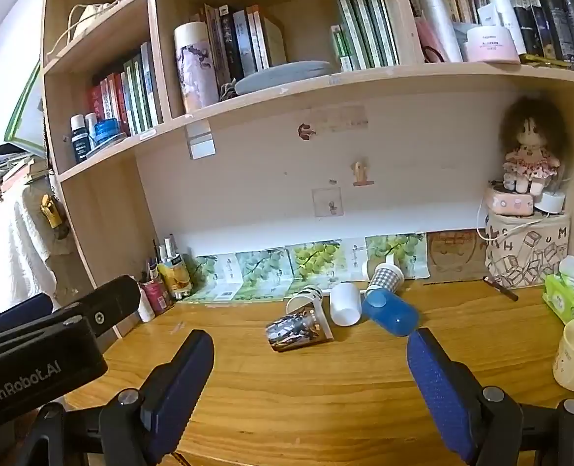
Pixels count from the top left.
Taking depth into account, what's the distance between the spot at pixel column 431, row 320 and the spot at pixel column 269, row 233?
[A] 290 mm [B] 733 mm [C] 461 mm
C

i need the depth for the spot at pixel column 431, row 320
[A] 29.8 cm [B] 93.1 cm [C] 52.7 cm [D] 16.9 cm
C

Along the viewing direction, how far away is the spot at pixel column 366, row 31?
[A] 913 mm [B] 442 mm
B

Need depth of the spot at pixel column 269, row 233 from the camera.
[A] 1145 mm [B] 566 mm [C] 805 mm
C

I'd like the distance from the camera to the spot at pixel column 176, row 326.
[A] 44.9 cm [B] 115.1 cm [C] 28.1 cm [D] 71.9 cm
D

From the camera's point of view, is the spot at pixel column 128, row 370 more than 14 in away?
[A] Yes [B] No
A

